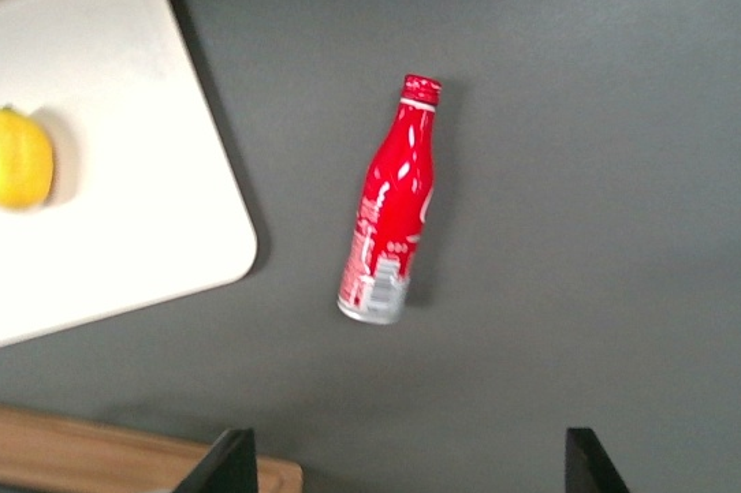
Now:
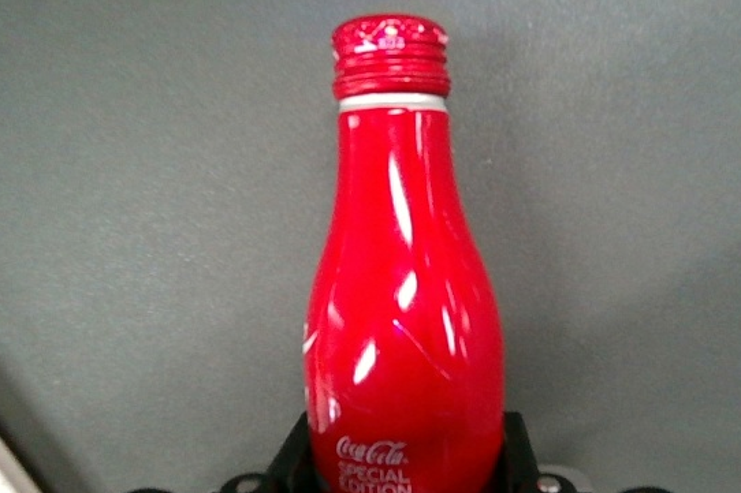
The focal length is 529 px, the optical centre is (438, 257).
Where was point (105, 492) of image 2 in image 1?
[268, 217]
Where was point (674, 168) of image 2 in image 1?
[525, 149]
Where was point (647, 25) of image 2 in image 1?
[530, 92]
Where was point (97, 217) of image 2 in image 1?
[297, 105]
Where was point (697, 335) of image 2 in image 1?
[517, 215]
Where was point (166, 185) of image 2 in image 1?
[329, 100]
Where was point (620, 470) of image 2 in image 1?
[475, 260]
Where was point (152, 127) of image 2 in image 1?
[330, 75]
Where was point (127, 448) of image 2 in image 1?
[283, 202]
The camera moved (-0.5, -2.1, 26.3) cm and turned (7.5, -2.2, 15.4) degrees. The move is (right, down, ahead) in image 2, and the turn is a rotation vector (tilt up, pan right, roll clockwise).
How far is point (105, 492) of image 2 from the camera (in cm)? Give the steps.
Same point in image 1: (268, 217)
Lens distortion: small
With the camera's turn undone = (268, 217) rotated by (-7.5, 2.2, -15.4) degrees = (294, 329)
Shift in x = 294 - 105 = 189 px
Pixels from centre = 294 - 438 = -144 px
Depth = (focal length * move right - pixels from centre * move ahead) / shift = (529 * (-0.5) - (-144) * 26.3) / 189 = (-264.5 - (-3787.2)) / 189 = 3522.7 / 189 = 18.6 cm
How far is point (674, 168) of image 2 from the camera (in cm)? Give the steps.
Same point in image 1: (525, 149)
Lens distortion: small
With the camera's turn undone = (525, 149) rotated by (-7.5, 2.2, -15.4) degrees = (522, 197)
Shift in x = 522 - 674 = -152 px
Pixels from centre = 522 - 438 = 84 px
Depth = (focal length * move right - pixels from centre * move ahead) / shift = (529 * (-0.5) - 84 * 26.3) / (-152) = (-264.5 - 2209.2) / (-152) = -2473.7 / (-152) = 16.3 cm
